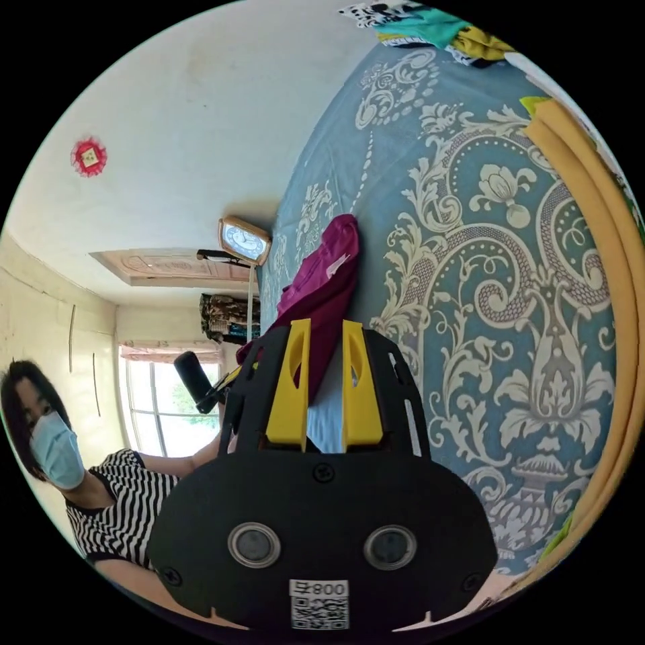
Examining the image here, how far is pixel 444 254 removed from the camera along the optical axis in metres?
0.139

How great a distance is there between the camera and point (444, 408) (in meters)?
0.132

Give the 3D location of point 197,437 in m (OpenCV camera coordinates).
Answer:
(-2.434, 2.150, 2.838)

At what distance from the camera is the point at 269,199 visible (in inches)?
33.36

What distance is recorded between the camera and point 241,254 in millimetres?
1266

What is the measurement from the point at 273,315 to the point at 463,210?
846 mm

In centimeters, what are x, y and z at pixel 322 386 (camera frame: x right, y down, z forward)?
(0.2, 11.2, 34.7)

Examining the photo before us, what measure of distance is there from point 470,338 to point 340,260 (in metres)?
0.208

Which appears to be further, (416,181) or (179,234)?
(179,234)

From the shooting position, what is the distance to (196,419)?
2890 mm

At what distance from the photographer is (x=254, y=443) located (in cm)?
5.5

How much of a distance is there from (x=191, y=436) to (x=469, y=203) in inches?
172.64

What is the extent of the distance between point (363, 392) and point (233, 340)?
310.1 cm

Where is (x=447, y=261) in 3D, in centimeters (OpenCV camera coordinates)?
(10.9, -5.7, 13.6)

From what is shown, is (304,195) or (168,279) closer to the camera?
(304,195)

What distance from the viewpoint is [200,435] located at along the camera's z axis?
2875mm

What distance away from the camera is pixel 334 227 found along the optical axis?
273mm

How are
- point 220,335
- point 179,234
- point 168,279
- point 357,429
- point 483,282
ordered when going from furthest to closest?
point 220,335 > point 168,279 > point 179,234 > point 483,282 > point 357,429

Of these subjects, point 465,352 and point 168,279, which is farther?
point 168,279

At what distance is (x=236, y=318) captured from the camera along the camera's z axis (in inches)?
93.81

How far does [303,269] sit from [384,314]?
271mm

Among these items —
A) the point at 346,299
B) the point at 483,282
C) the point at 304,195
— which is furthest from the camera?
the point at 304,195

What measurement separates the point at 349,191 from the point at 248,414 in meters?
0.366
